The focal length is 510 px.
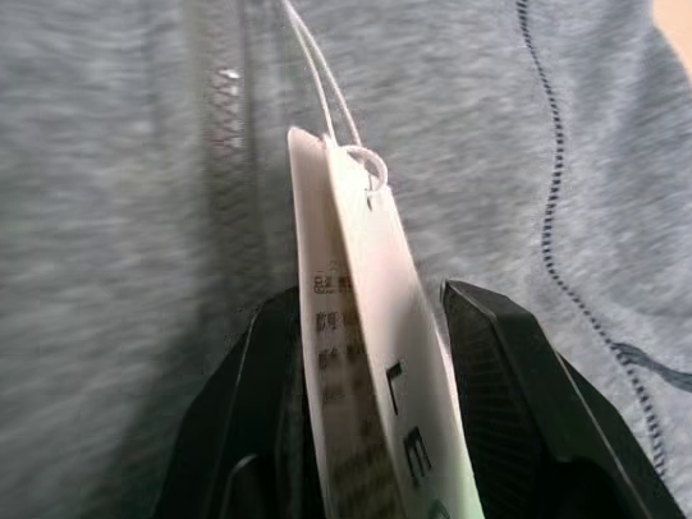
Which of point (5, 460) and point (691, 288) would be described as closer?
point (5, 460)

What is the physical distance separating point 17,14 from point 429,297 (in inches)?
3.61

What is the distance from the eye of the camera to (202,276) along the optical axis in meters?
0.087

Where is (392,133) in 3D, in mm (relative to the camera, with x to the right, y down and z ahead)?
(11, -29, 117)

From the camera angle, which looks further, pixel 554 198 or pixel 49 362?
pixel 554 198

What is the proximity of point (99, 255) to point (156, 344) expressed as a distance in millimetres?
17

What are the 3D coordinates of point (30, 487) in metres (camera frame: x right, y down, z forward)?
(-0.042, 0.030, 0.065)

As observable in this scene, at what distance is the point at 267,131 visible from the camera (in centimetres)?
10.1

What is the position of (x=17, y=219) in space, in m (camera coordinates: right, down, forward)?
(-0.048, -0.006, 0.070)

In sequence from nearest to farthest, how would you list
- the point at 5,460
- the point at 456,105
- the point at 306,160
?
the point at 5,460
the point at 306,160
the point at 456,105

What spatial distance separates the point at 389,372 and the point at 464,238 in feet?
0.165

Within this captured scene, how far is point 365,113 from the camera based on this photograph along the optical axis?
0.377 ft

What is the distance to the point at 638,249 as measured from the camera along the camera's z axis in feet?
0.541

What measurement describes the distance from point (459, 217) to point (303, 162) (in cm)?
5.1

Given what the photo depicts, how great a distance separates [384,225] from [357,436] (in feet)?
0.123

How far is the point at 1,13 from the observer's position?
2.93 inches

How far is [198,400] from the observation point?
6.6 centimetres

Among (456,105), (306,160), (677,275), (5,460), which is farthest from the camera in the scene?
(677,275)

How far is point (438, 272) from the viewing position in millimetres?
116

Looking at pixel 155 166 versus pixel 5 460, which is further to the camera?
pixel 155 166

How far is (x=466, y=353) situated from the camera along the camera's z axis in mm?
88

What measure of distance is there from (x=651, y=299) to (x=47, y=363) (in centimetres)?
16.6

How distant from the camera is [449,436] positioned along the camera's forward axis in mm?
93
